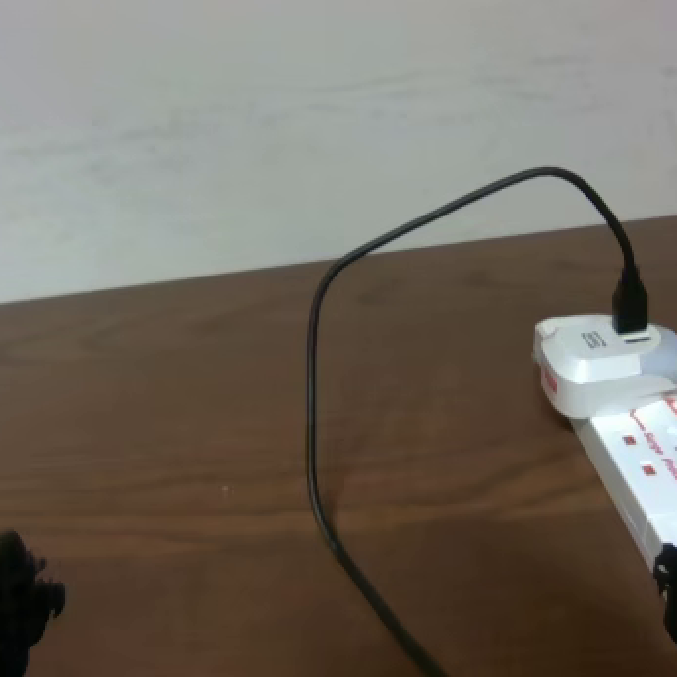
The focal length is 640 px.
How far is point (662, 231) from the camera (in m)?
0.56
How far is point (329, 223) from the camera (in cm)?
60.2
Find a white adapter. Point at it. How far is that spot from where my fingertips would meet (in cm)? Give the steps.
Where the fingertips would meet: at (336, 585), depth ≈ 9.5 cm
White adapter: at (609, 370), depth ≈ 31.9 cm
Forward = object depth - fingertip depth = 31.9 - 9.5 = 22.4 cm
Right of the fingertips ≈ 13.6 cm
Down from the fingertips ≈ -2.5 cm
Distance = sqrt(forward^2 + right^2 + down^2) = sqrt(22.4^2 + 13.6^2 + (-2.5)^2) = 26.3 cm
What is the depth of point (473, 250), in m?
0.58
